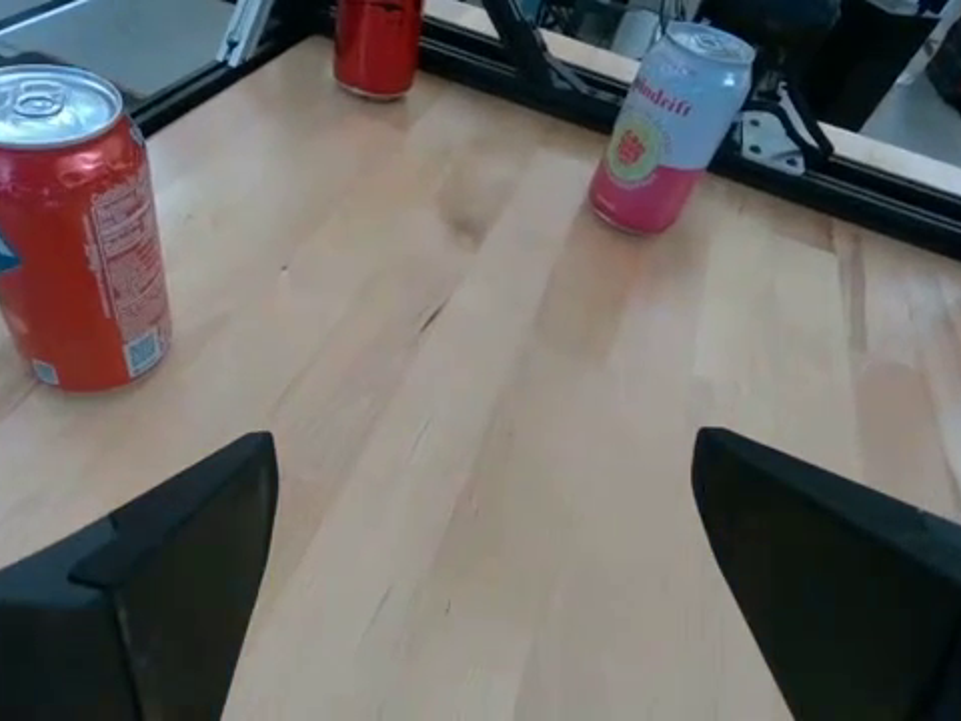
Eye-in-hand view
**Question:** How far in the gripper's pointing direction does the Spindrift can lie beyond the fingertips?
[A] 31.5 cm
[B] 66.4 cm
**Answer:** A

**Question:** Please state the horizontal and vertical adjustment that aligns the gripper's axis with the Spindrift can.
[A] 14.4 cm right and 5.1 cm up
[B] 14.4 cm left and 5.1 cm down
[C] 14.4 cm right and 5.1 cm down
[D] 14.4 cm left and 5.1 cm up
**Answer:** A

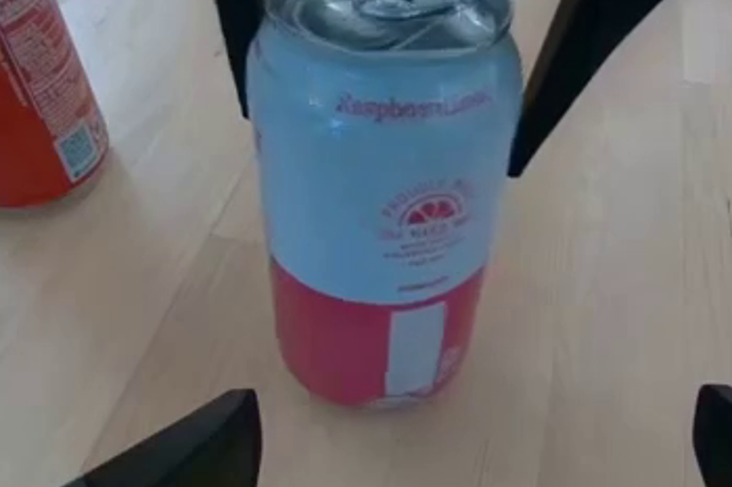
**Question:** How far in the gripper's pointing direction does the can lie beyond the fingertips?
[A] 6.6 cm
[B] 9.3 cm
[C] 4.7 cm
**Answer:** C

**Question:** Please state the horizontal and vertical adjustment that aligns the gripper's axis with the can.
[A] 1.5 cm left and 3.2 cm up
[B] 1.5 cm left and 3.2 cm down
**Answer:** A

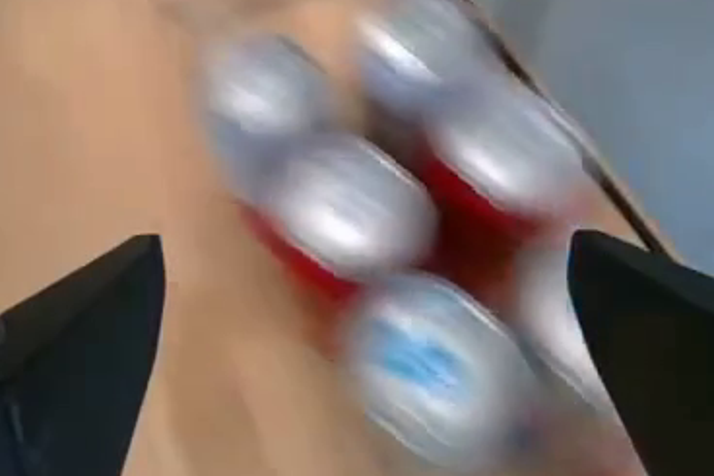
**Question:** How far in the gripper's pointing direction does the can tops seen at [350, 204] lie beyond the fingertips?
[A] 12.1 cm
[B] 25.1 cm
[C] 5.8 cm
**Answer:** A

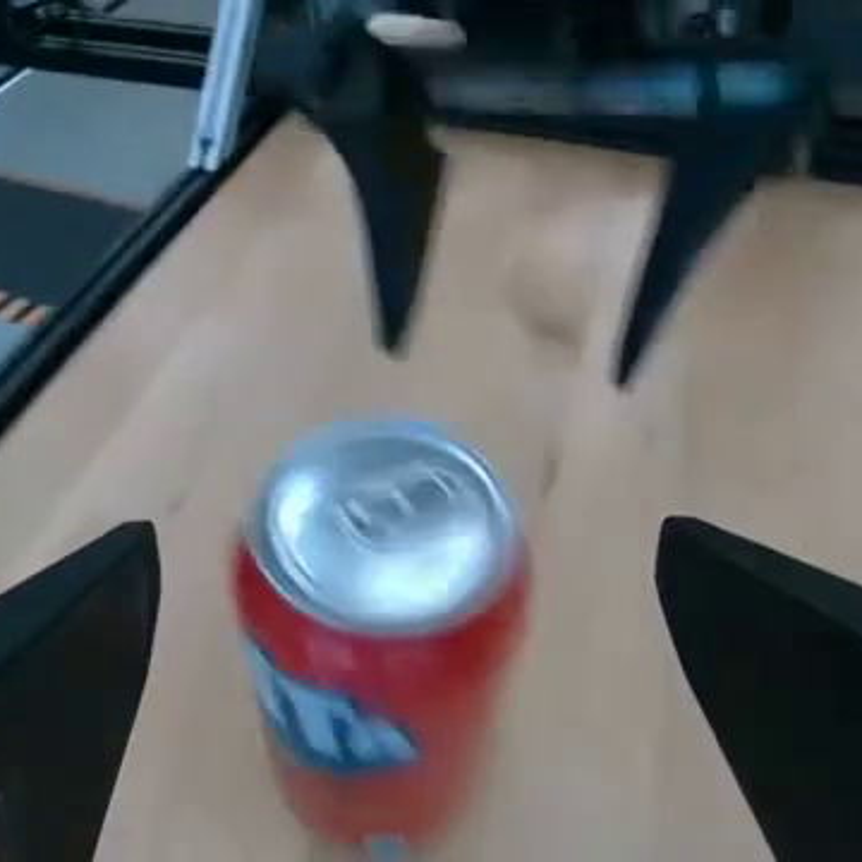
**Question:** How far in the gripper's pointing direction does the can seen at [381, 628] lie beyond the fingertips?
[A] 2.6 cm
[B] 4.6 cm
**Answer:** A

